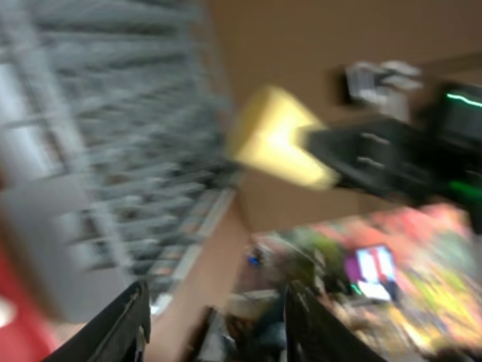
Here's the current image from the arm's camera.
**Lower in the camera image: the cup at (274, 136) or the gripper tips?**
the gripper tips

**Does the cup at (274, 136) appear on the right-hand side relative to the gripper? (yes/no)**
yes

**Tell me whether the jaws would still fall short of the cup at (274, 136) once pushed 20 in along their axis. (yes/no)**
no

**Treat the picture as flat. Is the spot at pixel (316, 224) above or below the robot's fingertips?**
above

